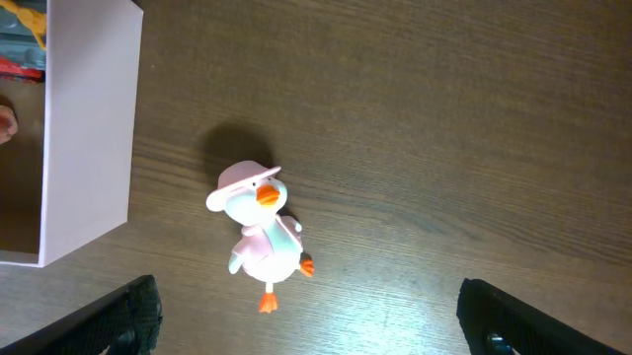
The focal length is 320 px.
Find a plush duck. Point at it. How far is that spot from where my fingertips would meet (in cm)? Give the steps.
Where the fingertips would meet: at (312, 293), depth ~ 9.5 cm
Plush duck: at (249, 195), depth ~ 24.8 cm
Ahead = object depth - fingertip depth = 24.8 - 9.5 = 15.3 cm
Right of the fingertips ~ -4.9 cm
Down from the fingertips ~ -2.0 cm
Total distance = sqrt(ahead**2 + right**2 + down**2) = sqrt(15.3**2 + (-4.9)**2 + (-2.0)**2) = 16.2 cm
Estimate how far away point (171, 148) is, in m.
0.287
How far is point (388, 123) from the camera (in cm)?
30.0
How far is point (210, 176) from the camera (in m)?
0.293
